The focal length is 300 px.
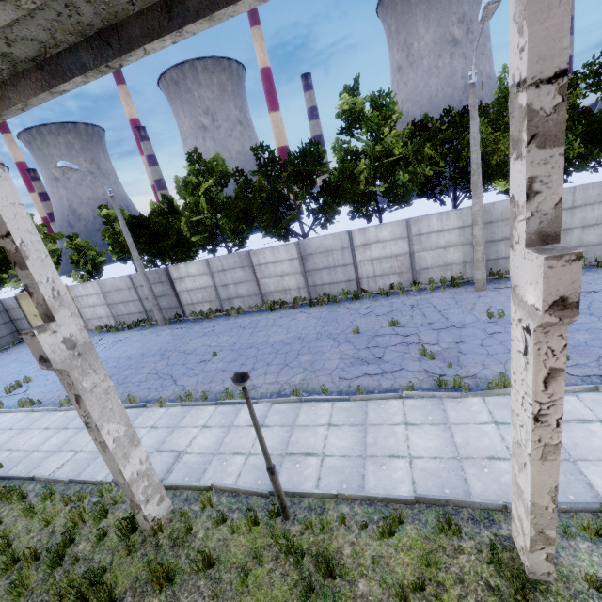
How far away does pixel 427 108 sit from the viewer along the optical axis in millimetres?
67312

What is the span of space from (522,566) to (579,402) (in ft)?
14.4

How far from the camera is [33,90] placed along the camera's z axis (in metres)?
3.67

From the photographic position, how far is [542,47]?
8.29 feet

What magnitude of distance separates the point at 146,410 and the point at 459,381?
1053 centimetres

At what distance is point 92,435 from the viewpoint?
556 cm

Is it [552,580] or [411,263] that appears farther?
[411,263]

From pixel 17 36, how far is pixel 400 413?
369 inches

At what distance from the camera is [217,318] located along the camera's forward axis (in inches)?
760

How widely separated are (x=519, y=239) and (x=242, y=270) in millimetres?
16675

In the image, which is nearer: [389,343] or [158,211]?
[389,343]

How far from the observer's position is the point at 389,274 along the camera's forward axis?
659 inches

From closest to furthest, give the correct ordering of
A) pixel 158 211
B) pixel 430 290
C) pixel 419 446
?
pixel 419 446
pixel 430 290
pixel 158 211

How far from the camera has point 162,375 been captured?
1334cm

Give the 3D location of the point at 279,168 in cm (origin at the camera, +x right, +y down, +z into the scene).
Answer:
(-142, -884, 2012)

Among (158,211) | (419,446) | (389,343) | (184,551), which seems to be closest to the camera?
(184,551)

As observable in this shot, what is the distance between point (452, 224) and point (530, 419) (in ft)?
44.8

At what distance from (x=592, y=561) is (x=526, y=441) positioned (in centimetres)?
261

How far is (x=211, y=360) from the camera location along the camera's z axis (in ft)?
44.8

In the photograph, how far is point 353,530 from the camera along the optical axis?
5543 millimetres

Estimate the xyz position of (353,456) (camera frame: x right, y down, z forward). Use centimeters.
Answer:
(123, 366, 707)

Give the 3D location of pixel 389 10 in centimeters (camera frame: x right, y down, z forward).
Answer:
(1995, -6513, 6756)
